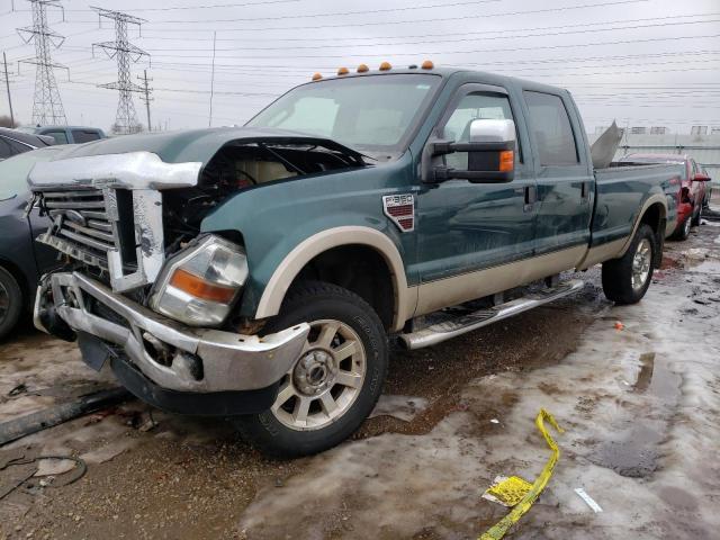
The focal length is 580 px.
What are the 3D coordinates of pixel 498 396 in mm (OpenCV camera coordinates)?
(912, 830, 3816)

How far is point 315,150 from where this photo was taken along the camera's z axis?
3.05 meters

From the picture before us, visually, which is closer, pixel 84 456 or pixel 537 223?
pixel 84 456

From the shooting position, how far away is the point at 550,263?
4.62m

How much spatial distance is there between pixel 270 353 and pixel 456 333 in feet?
5.08

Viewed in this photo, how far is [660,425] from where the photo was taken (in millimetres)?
3455

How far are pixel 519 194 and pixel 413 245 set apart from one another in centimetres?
115

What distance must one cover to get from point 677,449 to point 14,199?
189 inches

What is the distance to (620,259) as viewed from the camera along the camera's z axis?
601cm

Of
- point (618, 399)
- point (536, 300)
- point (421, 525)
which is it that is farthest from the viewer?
point (536, 300)

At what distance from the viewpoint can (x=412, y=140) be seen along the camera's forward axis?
334 cm

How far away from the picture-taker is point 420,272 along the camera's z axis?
334 centimetres

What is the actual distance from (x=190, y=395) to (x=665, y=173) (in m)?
5.69

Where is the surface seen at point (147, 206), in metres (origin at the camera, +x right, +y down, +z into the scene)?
(-0.90, -0.27, 2.46)

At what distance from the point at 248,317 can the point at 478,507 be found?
133cm

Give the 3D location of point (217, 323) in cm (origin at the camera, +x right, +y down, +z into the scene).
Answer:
(-59, 22, 243)

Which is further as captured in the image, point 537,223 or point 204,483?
point 537,223

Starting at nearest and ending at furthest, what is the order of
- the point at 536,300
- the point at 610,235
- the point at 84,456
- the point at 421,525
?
1. the point at 421,525
2. the point at 84,456
3. the point at 536,300
4. the point at 610,235

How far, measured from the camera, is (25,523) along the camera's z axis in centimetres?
244

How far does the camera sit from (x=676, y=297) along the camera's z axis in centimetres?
685

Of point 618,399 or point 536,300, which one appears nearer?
point 618,399

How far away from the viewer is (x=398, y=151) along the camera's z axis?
130 inches

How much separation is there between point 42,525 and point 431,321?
8.30 feet
